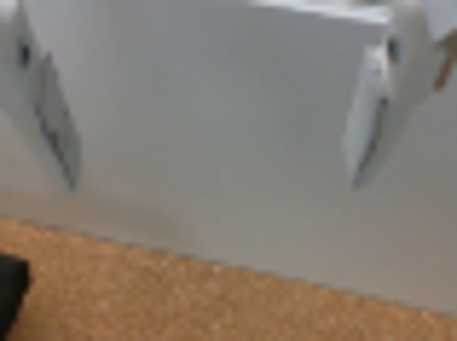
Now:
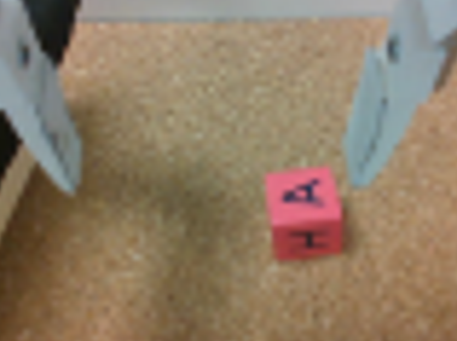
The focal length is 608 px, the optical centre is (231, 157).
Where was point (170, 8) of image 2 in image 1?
[115, 231]
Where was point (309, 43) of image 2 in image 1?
[227, 292]
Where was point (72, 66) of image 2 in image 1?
hidden
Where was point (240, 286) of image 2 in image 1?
out of view
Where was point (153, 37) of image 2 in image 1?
[94, 255]
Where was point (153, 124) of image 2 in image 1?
out of view
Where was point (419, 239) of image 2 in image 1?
out of view
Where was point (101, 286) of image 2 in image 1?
out of view
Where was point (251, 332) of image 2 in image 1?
out of view
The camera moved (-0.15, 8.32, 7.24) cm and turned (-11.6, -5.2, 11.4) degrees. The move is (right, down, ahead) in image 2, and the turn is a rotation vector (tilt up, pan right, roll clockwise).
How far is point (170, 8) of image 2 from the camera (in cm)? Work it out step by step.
Match in image 1: (115, 231)
Lens distortion: small
With the camera's turn undone = (115, 231) rotated by (11.6, 5.2, -11.4) degrees = (176, 124)
Disparity in y = 124 - 8 = 116 px
Pixels from centre = 124 - 157 = -33 px
Depth = (focal length · move down - pixels from centre · move ahead) / disparity = (608 · 8.32 - (-33) · 7.24) / 116 = (5058.56 - (-238.92)) / 116 = 5297.48 / 116 = 45.7 cm
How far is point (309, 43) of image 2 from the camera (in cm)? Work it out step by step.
Match in image 1: (227, 292)
Lens distortion: small
With the camera's turn undone = (227, 292) rotated by (11.6, 5.2, -11.4) degrees = (296, 161)
Disparity in y = 161 - 43 = 118 px
Pixels from centre = 161 - 157 = 4 px
Depth = (focal length · move down - pixels from centre · move ahead) / disparity = (608 · 8.32 - 4 · 7.24) / 118 = (5058.56 - 28.96) / 118 = 5029.6 / 118 = 42.6 cm
